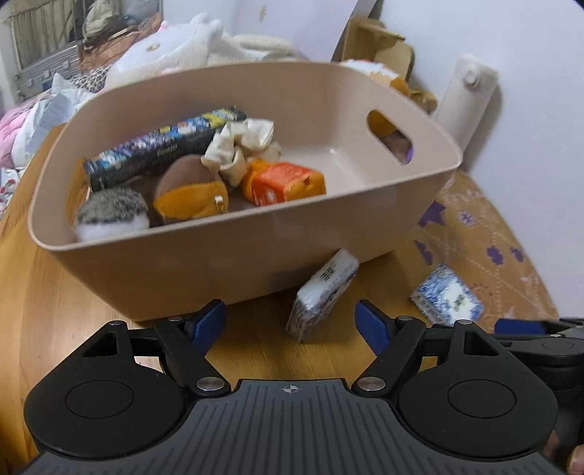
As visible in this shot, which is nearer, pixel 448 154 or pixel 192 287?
pixel 192 287

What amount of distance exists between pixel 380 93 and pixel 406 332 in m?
0.245

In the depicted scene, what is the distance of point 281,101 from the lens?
0.278m

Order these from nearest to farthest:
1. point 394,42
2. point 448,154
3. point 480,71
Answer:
point 448,154 < point 480,71 < point 394,42

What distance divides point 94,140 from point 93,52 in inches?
80.96

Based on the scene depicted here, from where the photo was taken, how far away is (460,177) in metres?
0.357

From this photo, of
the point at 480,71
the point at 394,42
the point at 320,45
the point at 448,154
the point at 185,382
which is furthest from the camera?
the point at 320,45

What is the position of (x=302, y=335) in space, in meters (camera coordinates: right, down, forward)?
(0.008, 0.066, 0.180)

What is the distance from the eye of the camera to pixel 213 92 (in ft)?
0.796

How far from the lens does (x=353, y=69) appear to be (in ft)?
0.840

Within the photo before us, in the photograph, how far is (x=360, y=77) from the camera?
0.256 m

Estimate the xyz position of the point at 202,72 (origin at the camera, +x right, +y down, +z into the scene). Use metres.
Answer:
(-0.088, -0.165, 0.223)

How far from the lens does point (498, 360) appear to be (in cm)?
5.8

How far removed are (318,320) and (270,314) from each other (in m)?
0.042

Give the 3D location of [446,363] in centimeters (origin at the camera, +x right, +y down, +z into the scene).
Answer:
(4.4, 3.5, 6.3)

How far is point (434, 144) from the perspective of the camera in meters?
0.196

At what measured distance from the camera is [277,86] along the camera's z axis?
0.864ft

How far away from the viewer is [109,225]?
0.140 meters

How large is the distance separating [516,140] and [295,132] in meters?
0.316

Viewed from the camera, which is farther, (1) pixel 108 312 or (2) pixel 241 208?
(2) pixel 241 208

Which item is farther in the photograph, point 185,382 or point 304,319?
point 304,319

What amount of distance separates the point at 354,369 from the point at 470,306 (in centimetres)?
11.9

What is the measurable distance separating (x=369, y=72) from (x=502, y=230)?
0.933 feet
